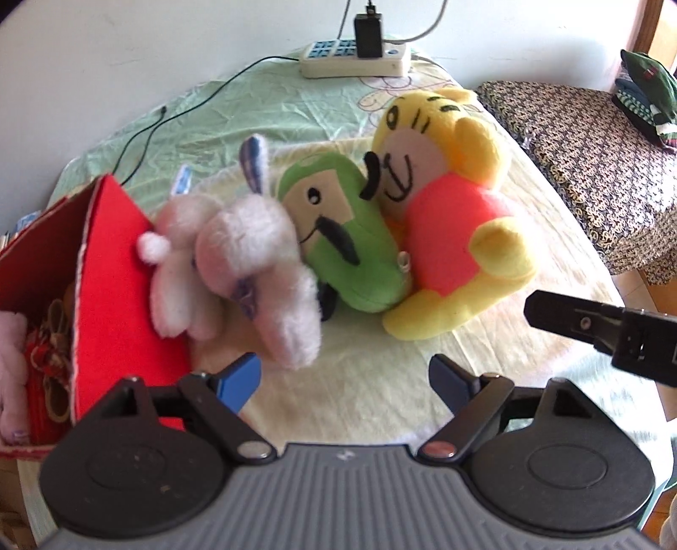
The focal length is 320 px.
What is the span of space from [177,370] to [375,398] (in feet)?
0.494

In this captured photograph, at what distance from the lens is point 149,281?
0.205 meters

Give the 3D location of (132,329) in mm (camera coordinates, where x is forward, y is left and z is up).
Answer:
(169, 141, -31)

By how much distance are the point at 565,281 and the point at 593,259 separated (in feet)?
0.165

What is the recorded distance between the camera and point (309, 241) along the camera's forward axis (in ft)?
0.685

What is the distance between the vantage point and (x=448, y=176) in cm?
18.3

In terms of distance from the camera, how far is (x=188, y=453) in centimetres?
5.4

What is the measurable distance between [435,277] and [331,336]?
9.0 cm

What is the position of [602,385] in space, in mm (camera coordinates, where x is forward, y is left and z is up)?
(187, -210, -86)

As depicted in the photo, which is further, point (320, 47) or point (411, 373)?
point (320, 47)

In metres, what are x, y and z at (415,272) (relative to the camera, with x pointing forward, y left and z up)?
(0.210, -0.045, 0.007)

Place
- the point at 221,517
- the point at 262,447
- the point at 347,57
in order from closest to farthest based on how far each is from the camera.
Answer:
1. the point at 221,517
2. the point at 262,447
3. the point at 347,57

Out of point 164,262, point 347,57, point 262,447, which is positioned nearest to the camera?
point 262,447

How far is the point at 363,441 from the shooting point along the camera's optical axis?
0.651 feet

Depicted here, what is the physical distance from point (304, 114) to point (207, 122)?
15.7 centimetres

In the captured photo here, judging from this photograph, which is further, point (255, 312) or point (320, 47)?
point (320, 47)

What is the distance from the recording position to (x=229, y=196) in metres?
0.310

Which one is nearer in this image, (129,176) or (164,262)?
(164,262)

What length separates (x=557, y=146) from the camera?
0.473 metres

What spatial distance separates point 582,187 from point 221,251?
0.572 metres

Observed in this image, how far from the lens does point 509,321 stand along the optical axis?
0.734 feet

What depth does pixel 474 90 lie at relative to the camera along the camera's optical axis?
636mm

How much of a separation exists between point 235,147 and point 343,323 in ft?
0.869
